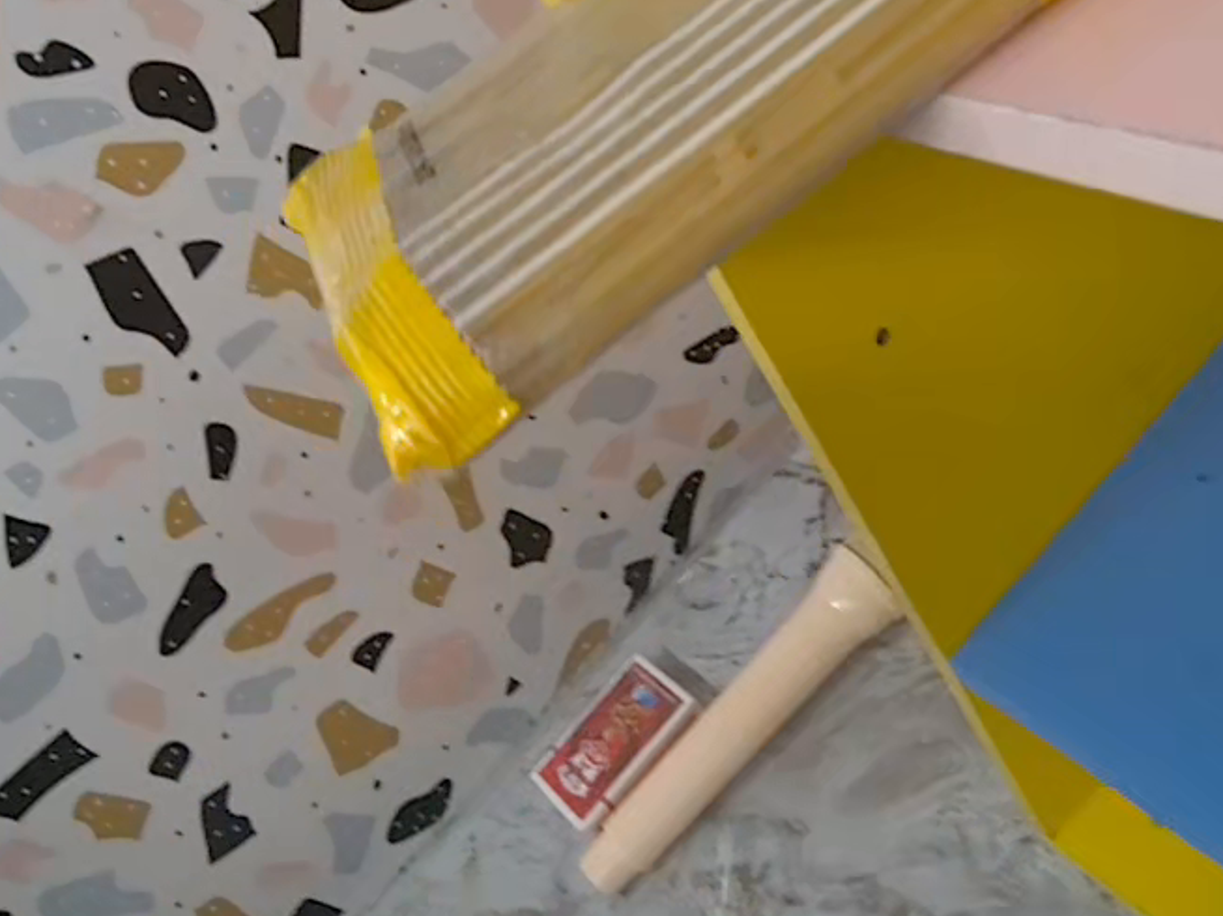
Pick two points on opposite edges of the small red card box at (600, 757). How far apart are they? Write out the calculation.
Actual size ~ 9.9 cm
Edges: (556, 808), (682, 666)
Size in the image = sqrt((682 - 556)**2 + (808 - 666)**2) = 190 px
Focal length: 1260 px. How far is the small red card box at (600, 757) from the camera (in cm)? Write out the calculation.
Depth = focal length * actual size / size in the image = 1260 * 9.9 / 190 = 65.7 cm
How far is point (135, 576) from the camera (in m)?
0.670
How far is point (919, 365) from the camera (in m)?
0.412
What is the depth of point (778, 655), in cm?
65.7
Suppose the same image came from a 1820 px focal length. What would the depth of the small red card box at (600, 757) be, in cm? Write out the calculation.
Depth = focal length * actual size / size in the image = 1820 * 9.9 / 190 = 94.8 cm
